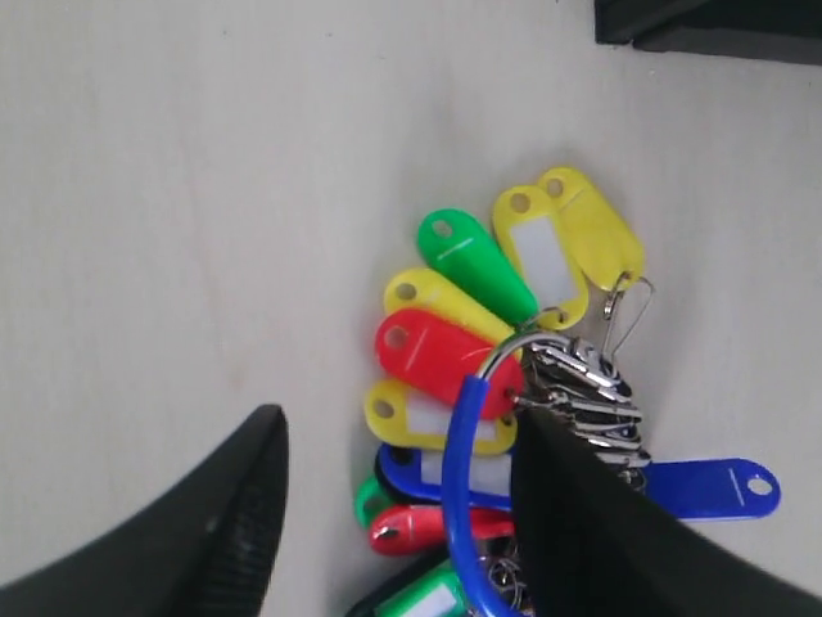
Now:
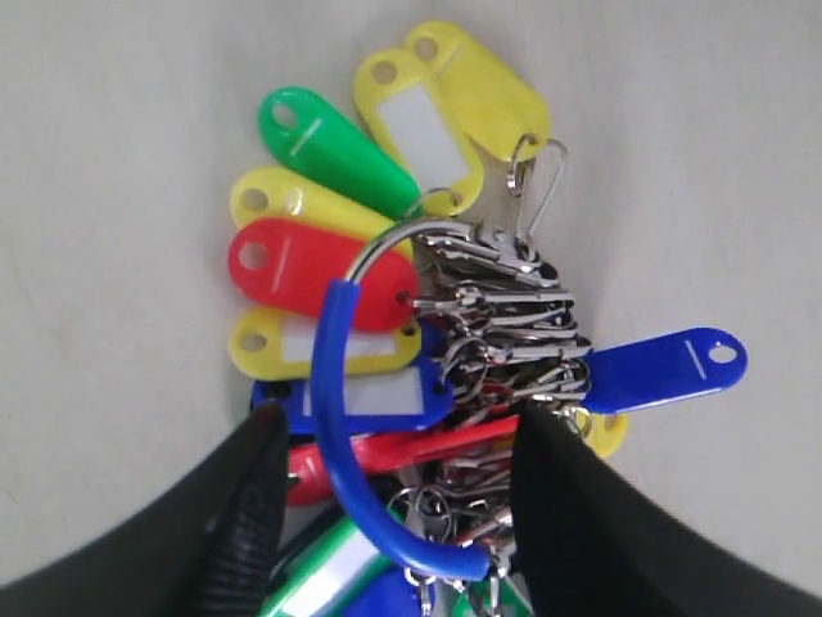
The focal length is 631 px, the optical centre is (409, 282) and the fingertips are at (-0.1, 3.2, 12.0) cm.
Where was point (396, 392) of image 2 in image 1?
[493, 474]
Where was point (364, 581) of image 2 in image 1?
out of view
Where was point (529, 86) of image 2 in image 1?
[631, 231]
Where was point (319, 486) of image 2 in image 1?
[412, 541]
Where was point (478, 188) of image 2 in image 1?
[582, 311]
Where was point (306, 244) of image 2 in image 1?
[438, 335]
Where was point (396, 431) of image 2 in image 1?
[490, 508]
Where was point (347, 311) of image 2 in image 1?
[478, 404]
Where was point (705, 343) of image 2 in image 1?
[746, 474]
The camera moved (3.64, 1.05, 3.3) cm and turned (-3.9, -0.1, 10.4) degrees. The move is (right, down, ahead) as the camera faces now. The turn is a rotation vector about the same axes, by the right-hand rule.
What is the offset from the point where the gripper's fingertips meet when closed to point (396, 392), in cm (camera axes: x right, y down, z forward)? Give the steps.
Match in image 1: (493, 474)
Lens distortion: small
With the camera's turn undone = (493, 474) rotated by (3.9, 0.1, -10.4) degrees = (522, 410)
Parallax in x = 522 - 396 = 126 px
Pixels from centre = 522 - 409 = 113 px
Depth = (focal length × move right - pixels from centre × move ahead) / parallax = (631 × 3.64 - 113 × 3.3) / 126 = (2296.84 - 372.9) / 126 = 1923.94 / 126 = 15.3 cm
Right of the camera = (x - centre x) × depth / focal length = (396 - 409) × 15.3 / 631 = -0.3 cm
Down from the camera = (y - centre y) × depth / focal length = (392 - 282) × 15.3 / 631 = 2.7 cm
From the fingertips = (right, down, depth) - fingertips = (-0.3, 2.7, 15.3) - (-0.1, 3.2, 12.0) = (-0.2, -0.5, 3.3) cm
Would the fingertips close on that exact spot? no
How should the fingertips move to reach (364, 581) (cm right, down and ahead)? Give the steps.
Match in image 1: out of view, so can't triangulate
Depth ≈ 16.6 cm
Right of the camera = (x - centre x) × depth / focal length = (364 - 409) × 16.6 / 631 = -1.2 cm
Down from the camera = (y - centre y) × depth / focal length = (581 - 282) × 16.6 / 631 = 7.9 cm
From the fingertips = (right, down, depth) - fingertips = (-1.2, 7.9, 16.6) - (-0.1, 3.2, 12.0) = (-1.1, 4.7, 4.6) cm
Would the fingertips close on that exact spot? no
